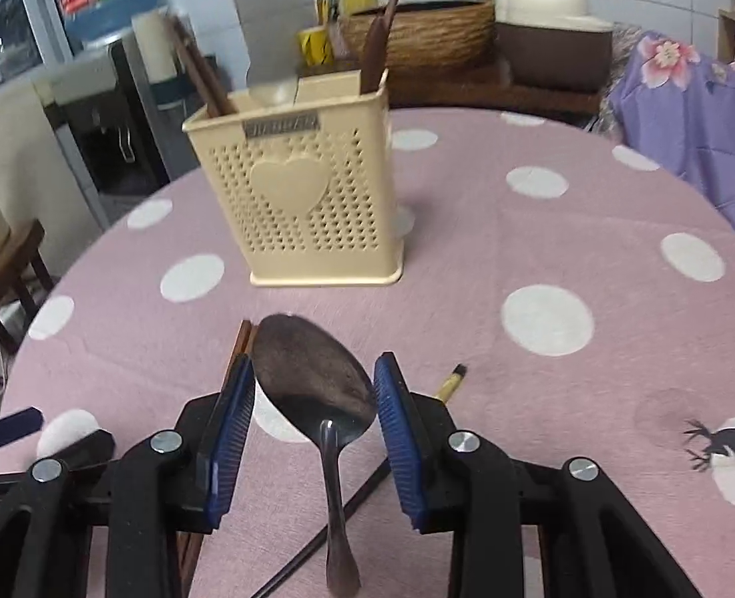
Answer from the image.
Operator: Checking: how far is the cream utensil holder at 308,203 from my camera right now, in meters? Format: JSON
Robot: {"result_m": 0.287}
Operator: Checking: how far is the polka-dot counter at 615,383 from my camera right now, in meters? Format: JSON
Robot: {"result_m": 0.235}
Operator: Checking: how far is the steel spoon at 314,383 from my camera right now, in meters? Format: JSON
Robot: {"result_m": 0.129}
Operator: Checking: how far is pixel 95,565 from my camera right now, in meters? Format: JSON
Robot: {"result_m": 0.174}
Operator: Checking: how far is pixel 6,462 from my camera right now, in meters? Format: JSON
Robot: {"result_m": 0.226}
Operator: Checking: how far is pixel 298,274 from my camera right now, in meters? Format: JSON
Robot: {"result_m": 0.345}
